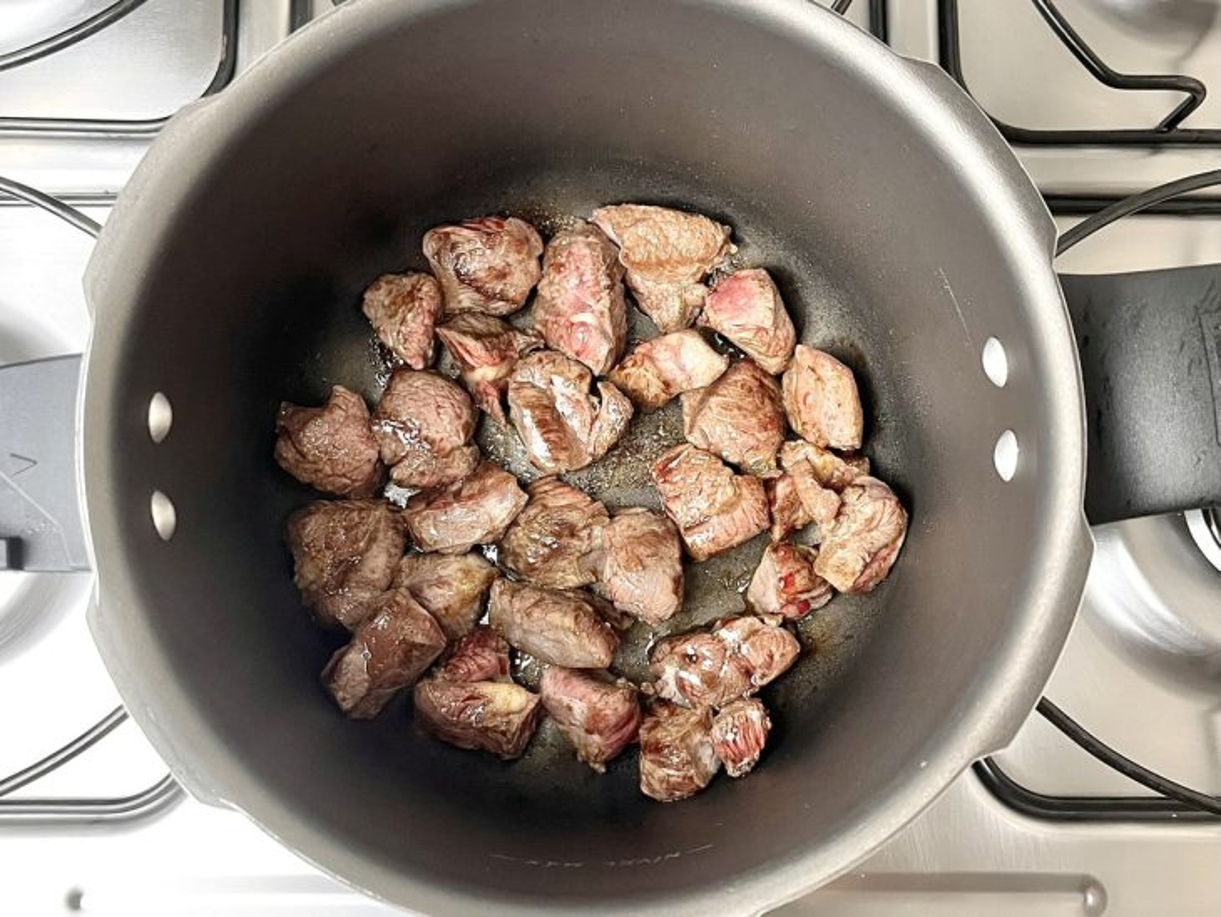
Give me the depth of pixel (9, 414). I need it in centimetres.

37.8

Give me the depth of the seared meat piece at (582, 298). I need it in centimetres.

46.5

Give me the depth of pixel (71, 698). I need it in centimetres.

43.6

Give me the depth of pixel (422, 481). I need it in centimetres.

46.3

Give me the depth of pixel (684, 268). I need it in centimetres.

46.8

